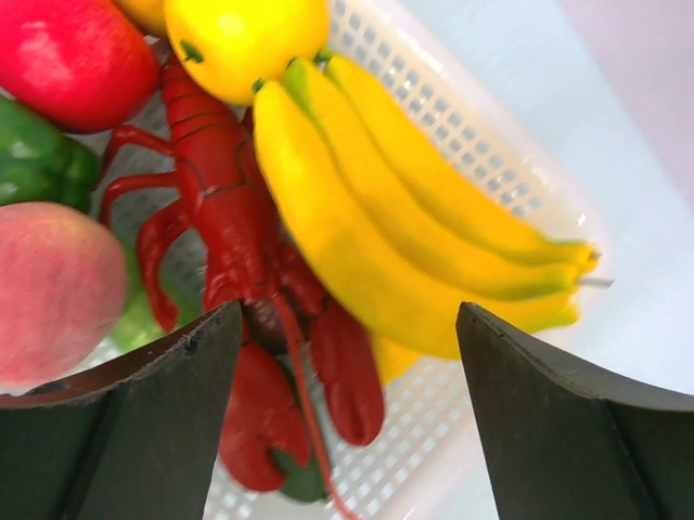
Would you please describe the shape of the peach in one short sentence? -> The peach is round.
How far is the spot at <244, 37> away from the red lobster at <233, 239> in cm? Answer in a sentence. -> The red lobster at <233, 239> lies at a distance from the spot at <244, 37> of about 9.4cm.
Measured from the camera, is the red lobster at <233, 239> farther than pixel <448, 43>? -> No
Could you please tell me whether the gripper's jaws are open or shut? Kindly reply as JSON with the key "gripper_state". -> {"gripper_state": "open"}
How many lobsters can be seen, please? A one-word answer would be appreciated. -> One
